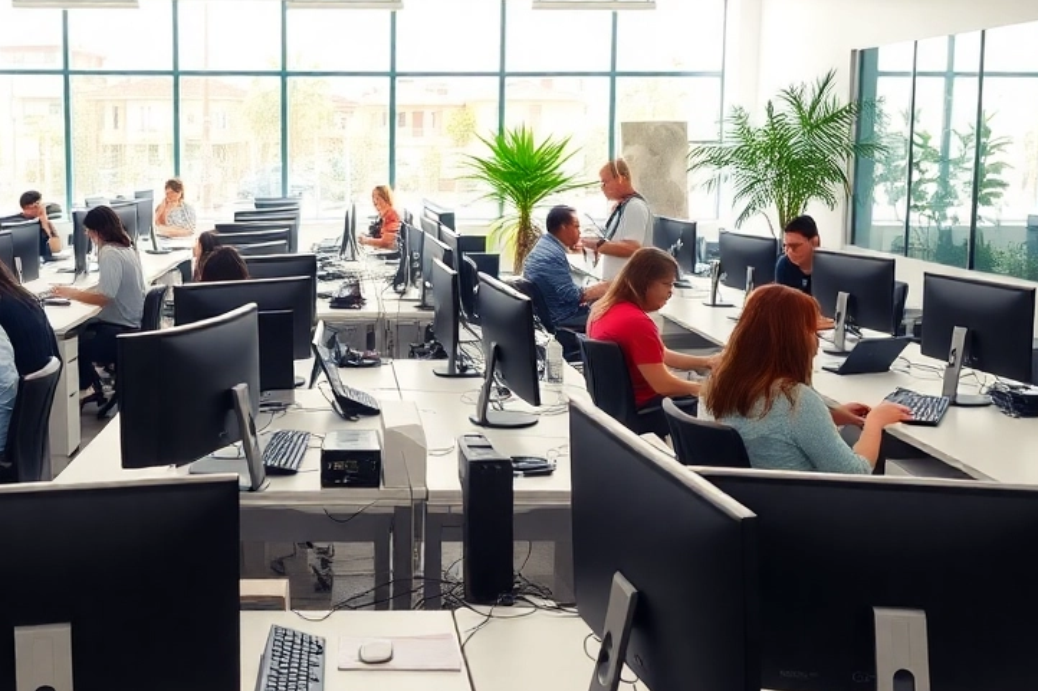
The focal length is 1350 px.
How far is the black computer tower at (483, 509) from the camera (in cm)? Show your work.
Edges: (483, 435), (483, 605)
Physical span ~ 36.0 cm
Span in pixels = 605 - 435 = 170 px
Depth = focal length * physical span / span in pixels = 1350 * 36.0 / 170 = 285.9 cm
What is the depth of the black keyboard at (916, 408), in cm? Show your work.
Edges: (884, 397), (947, 410)
Physical span ~ 24.1 cm
Span in pixels = sqrt((947 - 884)**2 + (410 - 397)**2) = 64 px
Depth = focal length * physical span / span in pixels = 1350 * 24.1 / 64 = 508.4 cm
